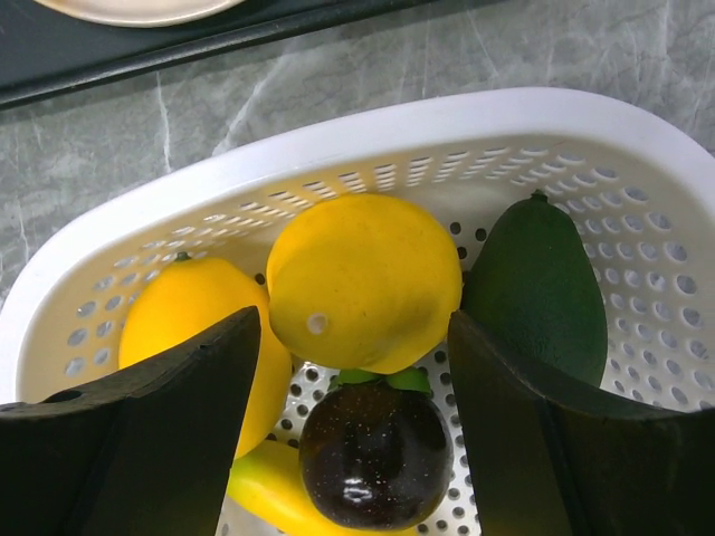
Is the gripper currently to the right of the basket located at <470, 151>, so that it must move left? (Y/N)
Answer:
N
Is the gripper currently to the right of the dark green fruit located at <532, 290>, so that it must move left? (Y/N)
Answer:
N
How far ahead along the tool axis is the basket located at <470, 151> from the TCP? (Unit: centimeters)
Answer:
3.0 cm
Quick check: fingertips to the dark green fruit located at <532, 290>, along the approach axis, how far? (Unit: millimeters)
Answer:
15 mm
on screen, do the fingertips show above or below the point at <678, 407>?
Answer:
above
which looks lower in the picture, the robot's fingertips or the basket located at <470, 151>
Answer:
the robot's fingertips
